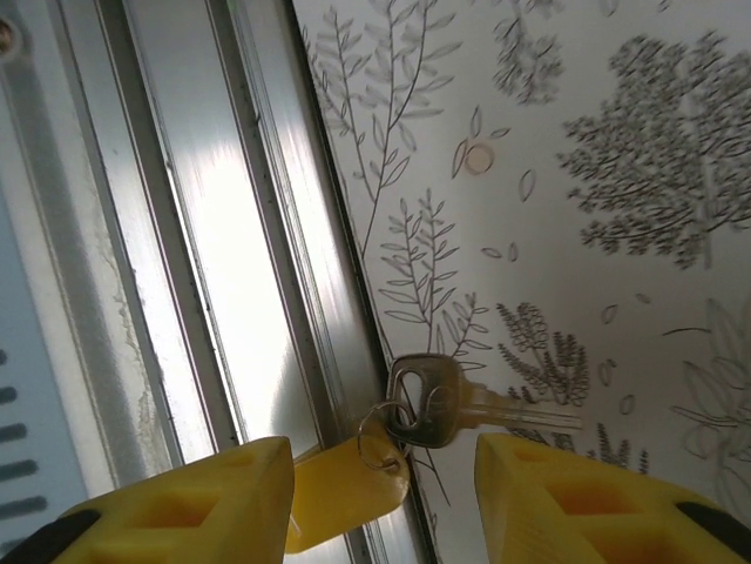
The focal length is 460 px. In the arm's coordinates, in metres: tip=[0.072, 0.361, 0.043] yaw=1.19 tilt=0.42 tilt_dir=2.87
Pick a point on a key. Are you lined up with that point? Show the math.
Key: at (433, 401)
Going straight down, the gripper lands at: (388, 412)
Gap right in the image ≈ 0.012 m
Gap up in the image ≈ 0.003 m
Image right, in the arm's axes = (cos(yaw), sin(yaw)) = (cos(1.19), sin(1.19)) = (0.372, 0.928)
Image up, in the arm's axes = (-sin(yaw), cos(yaw)) = (-0.928, 0.372)
Move = gap right × image right + gap up × image up = 0.012 × (0.372, 0.928) + 0.003 × (-0.928, 0.372) = (0.002, 0.012) m
New position = tip + move = (0.072, 0.361) + (0.002, 0.012) = (0.074, 0.373) m
Distance to move = √(0.002² + 0.012²) = 0.012 m
Lined up (within 0.02 m)? 0.012 < 0.02, so yes
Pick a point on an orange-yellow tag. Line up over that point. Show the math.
Orange-yellow tag: at (335, 495)
Going straight down, the gripper lands at: (388, 412)
Gap right in the image ≈ -0.014 m
Gap up in the image ≈ -0.022 m
Image right, in the arm's axes = (cos(yaw), sin(yaw)) = (cos(1.19), sin(1.19)) = (0.372, 0.928)
Image up, in the arm's axes = (-sin(yaw), cos(yaw)) = (-0.928, 0.372)
Move = gap right × image right + gap up × image up = -0.014 × (0.372, 0.928) + (-0.022) × (-0.928, 0.372) = (0.015, -0.021) m
New position = tip + move = (0.072, 0.361) + (0.015, -0.021) = (0.087, 0.340) m
Distance to move = √(0.015² + (-0.021)²) = 0.026 m
Lined up before the move (within 0.02 m)? 0.026 ≥ 0.02, so no
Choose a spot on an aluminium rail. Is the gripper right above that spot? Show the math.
Aluminium rail: at (248, 295)
Going straight down, the gripper lands at: (388, 412)
Gap right in the image ≈ -0.037 m
Gap up in the image ≈ 0.031 m
Image right, in the arm's axes = (cos(yaw), sin(yaw)) = (cos(1.19), sin(1.19)) = (0.372, 0.928)
Image up, in the arm's axes = (-sin(yaw), cos(yaw)) = (-0.928, 0.372)
Move = gap right × image right + gap up × image up = -0.037 × (0.372, 0.928) + 0.031 × (-0.928, 0.372) = (-0.043, -0.023) m
New position = tip + move = (0.072, 0.361) + (-0.043, -0.023) = (0.029, 0.338) m
Distance to move = √((-0.043)² + (-0.023)²) = 0.049 m
Lined up (within 0.02 m)? 0.049 ≥ 0.02, so no
